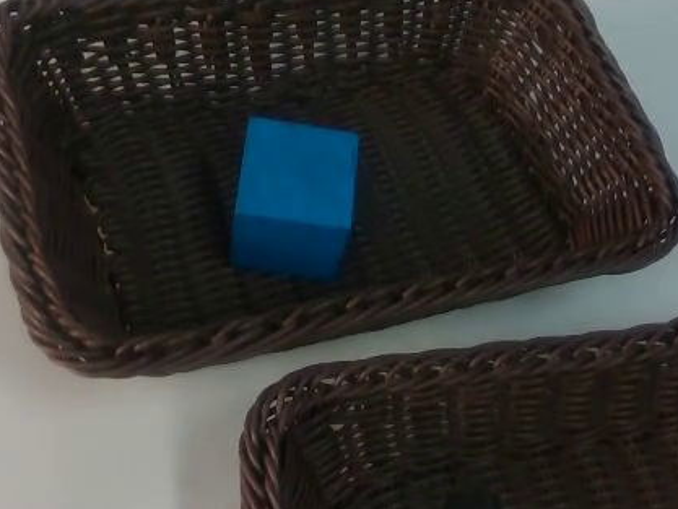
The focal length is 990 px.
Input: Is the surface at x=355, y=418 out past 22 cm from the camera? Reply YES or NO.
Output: YES.
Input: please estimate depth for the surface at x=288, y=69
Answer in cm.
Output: 51.4 cm.
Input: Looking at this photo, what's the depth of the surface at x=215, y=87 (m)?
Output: 0.506 m.
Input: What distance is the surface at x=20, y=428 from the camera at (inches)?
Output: 16.7 in.
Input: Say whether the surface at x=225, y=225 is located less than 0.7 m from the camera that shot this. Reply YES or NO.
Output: YES.
